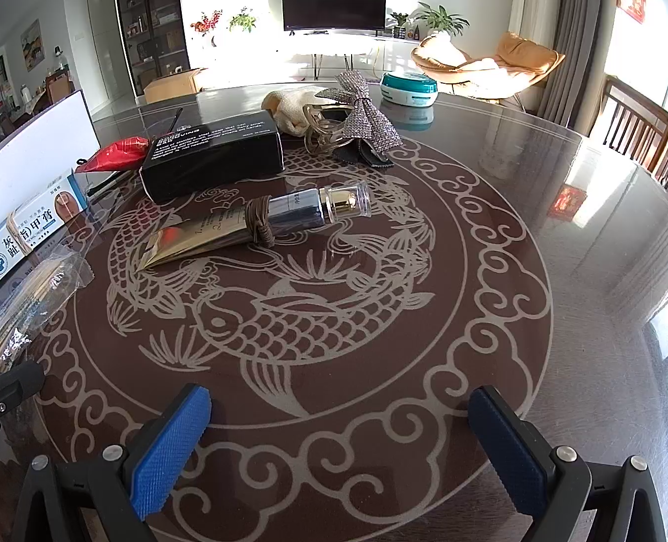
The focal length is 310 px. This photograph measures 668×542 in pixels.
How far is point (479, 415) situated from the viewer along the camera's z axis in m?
0.093

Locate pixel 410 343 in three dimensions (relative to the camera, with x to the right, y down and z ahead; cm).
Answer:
(3.3, 3.1, 12.5)

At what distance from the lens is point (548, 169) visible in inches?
9.70

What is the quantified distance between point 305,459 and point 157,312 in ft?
0.336

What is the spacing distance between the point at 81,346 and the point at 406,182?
0.232m

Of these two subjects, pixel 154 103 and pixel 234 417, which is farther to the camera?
pixel 154 103

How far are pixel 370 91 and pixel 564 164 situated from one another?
265 millimetres

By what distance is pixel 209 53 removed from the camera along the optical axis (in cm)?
217.9

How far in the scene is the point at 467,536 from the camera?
7.0 cm

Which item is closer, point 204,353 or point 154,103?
point 204,353

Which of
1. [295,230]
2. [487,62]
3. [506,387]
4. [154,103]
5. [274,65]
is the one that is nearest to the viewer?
[506,387]

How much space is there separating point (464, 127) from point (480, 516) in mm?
346

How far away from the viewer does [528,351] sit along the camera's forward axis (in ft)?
0.393

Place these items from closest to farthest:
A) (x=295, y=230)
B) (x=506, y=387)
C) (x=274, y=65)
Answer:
(x=506, y=387) < (x=295, y=230) < (x=274, y=65)

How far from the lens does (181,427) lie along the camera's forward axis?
7.9cm

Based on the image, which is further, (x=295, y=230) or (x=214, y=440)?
(x=295, y=230)

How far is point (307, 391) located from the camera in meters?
0.112

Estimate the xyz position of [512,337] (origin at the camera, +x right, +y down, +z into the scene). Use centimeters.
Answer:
(8.5, 3.0, 12.5)

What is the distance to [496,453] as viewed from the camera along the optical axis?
0.249 feet

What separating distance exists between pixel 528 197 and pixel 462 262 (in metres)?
0.115

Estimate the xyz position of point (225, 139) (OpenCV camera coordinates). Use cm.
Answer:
(-7.5, -9.3, 18.8)

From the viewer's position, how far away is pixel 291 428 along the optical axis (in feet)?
0.335
